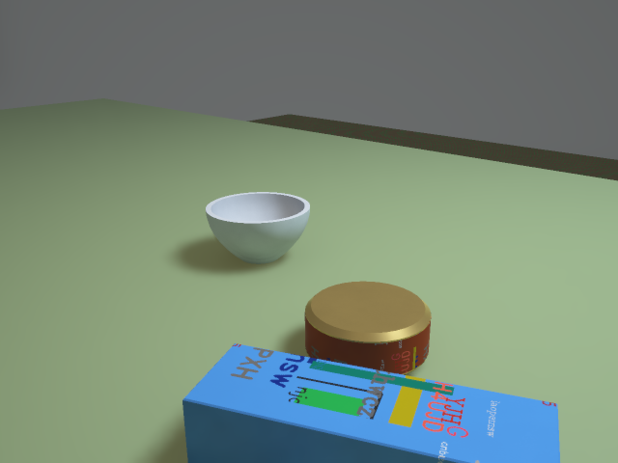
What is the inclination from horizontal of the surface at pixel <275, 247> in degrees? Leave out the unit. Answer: 56
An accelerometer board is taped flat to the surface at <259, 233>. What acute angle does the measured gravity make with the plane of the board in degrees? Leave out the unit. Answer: 13
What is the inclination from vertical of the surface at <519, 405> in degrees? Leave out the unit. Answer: 90
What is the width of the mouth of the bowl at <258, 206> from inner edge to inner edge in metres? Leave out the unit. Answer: 0.09
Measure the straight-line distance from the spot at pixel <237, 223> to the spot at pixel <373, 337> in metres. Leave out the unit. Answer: 0.20
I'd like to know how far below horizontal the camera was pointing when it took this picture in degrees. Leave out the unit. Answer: 20
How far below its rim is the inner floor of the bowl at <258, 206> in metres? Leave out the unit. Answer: 0.04
